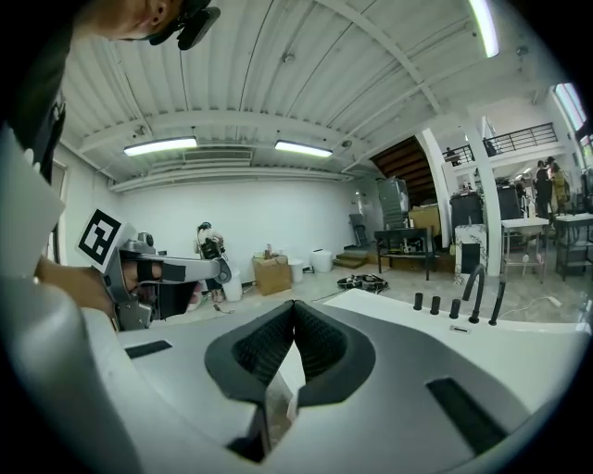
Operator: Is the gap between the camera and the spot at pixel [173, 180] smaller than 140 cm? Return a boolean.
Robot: False
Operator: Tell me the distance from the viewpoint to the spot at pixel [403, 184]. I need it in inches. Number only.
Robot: 108.0
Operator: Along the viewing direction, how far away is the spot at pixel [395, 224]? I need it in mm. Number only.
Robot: 2814
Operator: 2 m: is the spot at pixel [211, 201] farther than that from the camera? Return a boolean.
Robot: True
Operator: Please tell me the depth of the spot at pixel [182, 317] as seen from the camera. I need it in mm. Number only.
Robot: 1740
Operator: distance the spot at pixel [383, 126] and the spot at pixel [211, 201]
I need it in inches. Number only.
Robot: 157.0
